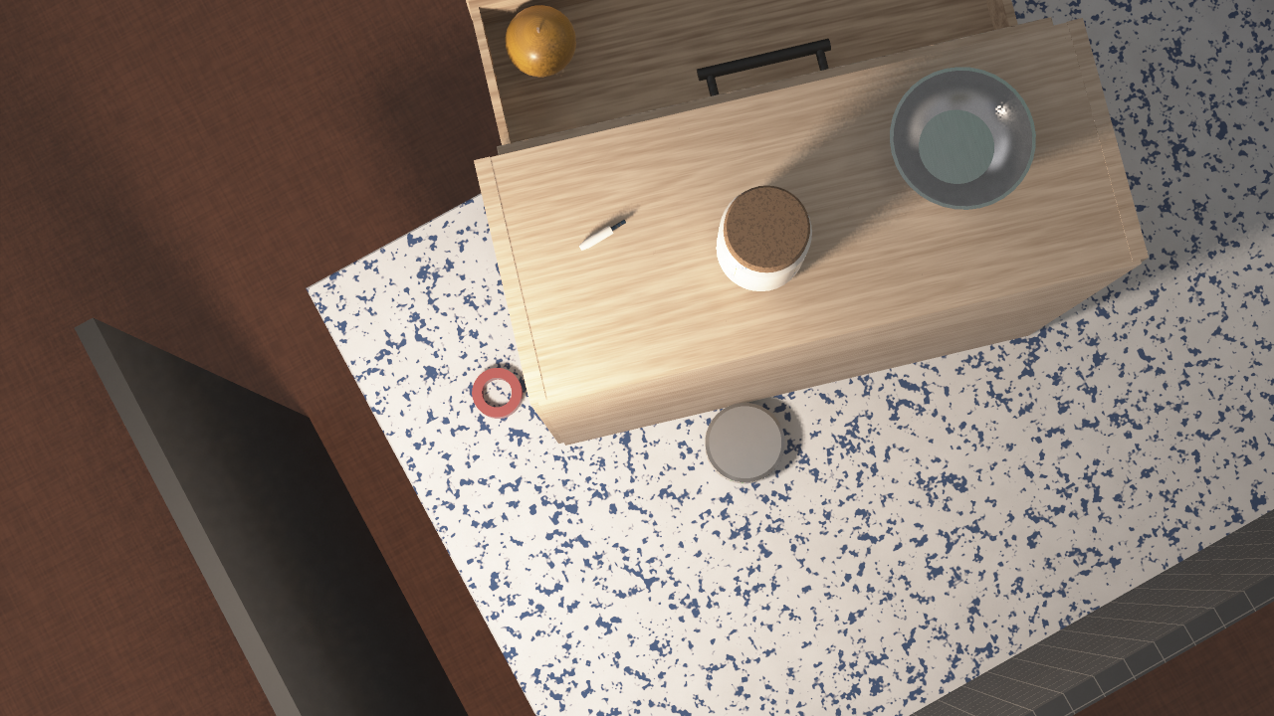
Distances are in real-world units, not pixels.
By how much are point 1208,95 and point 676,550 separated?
2.526 ft

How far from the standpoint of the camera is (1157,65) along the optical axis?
203.2 cm

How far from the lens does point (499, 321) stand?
6.577 ft

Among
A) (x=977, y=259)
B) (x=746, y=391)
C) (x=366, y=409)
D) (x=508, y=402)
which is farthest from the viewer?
(x=366, y=409)

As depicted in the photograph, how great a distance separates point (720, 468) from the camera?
1949mm

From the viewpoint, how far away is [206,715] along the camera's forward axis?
2.77 meters

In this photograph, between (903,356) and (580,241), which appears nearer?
(580,241)

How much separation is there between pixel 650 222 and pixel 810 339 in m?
0.17

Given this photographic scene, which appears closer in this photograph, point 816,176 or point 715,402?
point 816,176

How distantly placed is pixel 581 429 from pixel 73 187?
4.472 feet

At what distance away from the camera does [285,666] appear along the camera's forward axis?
5.689ft

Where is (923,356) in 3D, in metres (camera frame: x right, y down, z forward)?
(0.302, -0.002, 1.941)

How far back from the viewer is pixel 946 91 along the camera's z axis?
154.1cm

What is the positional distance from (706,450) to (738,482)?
51 millimetres

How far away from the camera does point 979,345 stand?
197.4 cm

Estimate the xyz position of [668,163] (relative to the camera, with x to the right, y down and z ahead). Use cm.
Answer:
(2.6, -16.4, 155.1)

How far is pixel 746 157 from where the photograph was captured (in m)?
1.55
